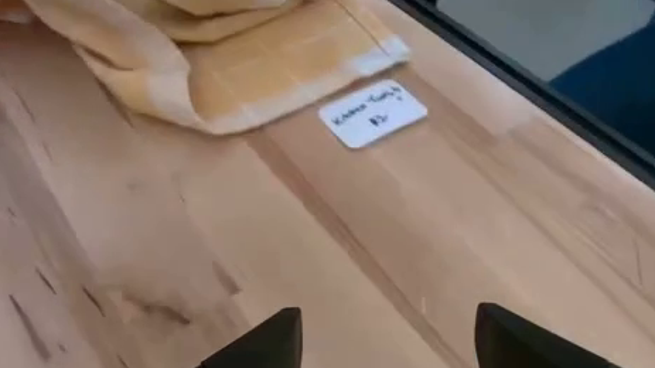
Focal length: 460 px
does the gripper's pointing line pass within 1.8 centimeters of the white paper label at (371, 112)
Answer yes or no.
No.
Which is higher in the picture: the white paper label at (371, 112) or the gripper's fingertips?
The white paper label at (371, 112).
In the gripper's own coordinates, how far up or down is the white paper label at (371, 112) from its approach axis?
Up by 4.0 centimeters.
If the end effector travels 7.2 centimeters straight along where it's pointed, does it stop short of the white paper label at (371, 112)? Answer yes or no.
Yes.
